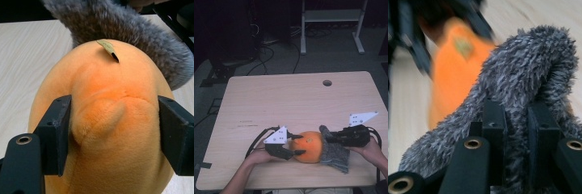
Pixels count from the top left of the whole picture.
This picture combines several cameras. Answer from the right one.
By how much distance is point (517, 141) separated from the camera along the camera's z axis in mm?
83

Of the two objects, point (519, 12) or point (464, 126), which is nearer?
point (464, 126)

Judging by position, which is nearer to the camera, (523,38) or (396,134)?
(523,38)

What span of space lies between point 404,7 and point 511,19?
0.24 meters

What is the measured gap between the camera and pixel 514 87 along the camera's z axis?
0.278 ft

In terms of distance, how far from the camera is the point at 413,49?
0.18 m

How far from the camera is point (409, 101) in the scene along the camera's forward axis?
30.2 centimetres

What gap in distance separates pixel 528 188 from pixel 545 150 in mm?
20

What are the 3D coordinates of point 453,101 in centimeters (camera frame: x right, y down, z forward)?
(-2.1, 0.3, 14.7)

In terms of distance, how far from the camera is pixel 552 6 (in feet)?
1.32

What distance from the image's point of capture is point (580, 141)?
69 mm

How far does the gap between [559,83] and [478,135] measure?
0.04 metres

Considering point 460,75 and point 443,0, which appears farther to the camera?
point 443,0

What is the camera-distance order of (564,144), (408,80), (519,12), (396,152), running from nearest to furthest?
1. (564,144)
2. (396,152)
3. (408,80)
4. (519,12)

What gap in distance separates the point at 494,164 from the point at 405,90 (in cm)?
27.9

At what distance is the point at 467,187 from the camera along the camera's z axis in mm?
52

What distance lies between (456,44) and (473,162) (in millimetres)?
105

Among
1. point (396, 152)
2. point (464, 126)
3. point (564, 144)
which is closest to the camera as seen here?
point (564, 144)

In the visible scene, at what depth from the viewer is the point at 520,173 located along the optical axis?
0.08 metres

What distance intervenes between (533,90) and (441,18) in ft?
0.60

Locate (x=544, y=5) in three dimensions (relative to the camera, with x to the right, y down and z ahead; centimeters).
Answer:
(11.8, -18.1, 41.2)

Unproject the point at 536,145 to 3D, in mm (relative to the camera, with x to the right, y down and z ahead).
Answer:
(18, 17, 72)

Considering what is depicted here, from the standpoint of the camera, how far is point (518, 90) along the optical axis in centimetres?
8.5
